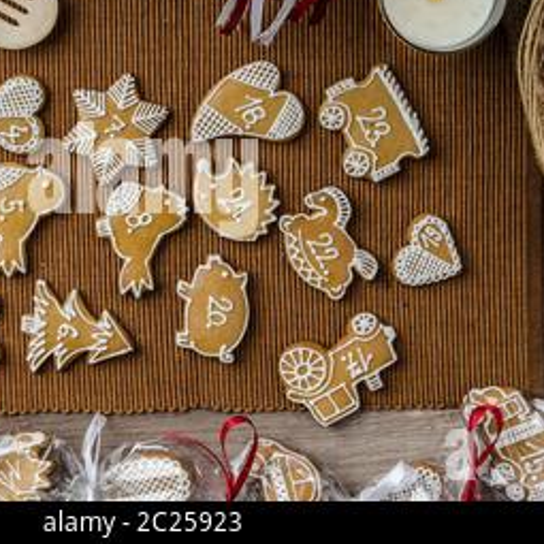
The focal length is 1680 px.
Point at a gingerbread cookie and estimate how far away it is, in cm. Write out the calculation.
Pixel: (338, 370)
Edge pixels: (291, 400), (395, 331)
Size in the image = sqrt((395 - 291)**2 + (400 - 331)**2) = 125 px
True size ~ 8.1 cm
Depth = focal length * true size / size in the image = 1680 * 8.1 / 125 = 108.9 cm
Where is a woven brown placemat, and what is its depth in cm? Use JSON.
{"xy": [176, 69], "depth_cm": 109.9}
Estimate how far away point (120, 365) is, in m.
1.112
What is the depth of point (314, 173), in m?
1.096
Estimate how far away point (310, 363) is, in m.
1.093
